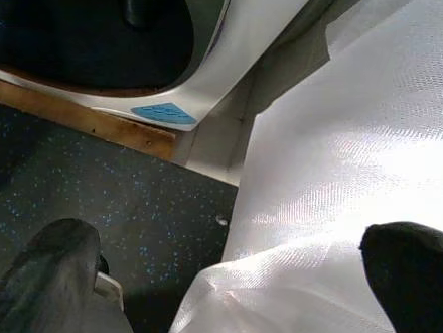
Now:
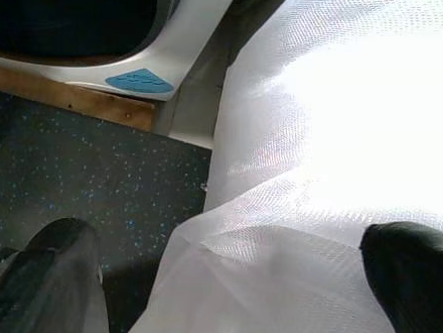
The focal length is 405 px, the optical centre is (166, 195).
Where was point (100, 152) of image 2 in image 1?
[120, 179]
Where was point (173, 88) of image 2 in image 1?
[196, 121]
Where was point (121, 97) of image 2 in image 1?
[143, 125]
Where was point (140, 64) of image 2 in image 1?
[167, 98]
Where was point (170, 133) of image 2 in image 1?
[188, 163]
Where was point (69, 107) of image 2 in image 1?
[93, 132]
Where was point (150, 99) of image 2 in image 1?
[171, 129]
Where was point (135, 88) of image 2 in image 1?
[158, 118]
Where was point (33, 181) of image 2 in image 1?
[53, 202]
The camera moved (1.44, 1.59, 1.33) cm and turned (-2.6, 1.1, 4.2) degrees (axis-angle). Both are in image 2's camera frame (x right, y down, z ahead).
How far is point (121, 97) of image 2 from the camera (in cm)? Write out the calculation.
In image 1: (143, 125)
Lens distortion: small
With the camera's turn undone = (143, 125) rotated by (2.6, -1.1, -4.2) degrees = (129, 108)
Parallax in y = 108 - 97 = 11 px
Pixels from centre = 108 - 195 = -87 px
Depth = (focal length · move down - pixels from centre · move ahead) / parallax = (405 · 1.59 - (-87) · 1.33) / 11 = (643.95 - (-115.71)) / 11 = 759.66 / 11 = 69.1 cm
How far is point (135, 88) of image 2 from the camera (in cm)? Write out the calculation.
In image 1: (158, 118)
Lens distortion: small
With the camera's turn undone = (158, 118) rotated by (2.6, -1.1, -4.2) degrees = (144, 100)
Parallax in y = 100 - 88 = 12 px
Pixels from centre = 100 - 195 = -95 px
Depth = (focal length · move down - pixels from centre · move ahead) / parallax = (405 · 1.59 - (-95) · 1.33) / 12 = (643.95 - (-126.35)) / 12 = 770.3 / 12 = 64.2 cm
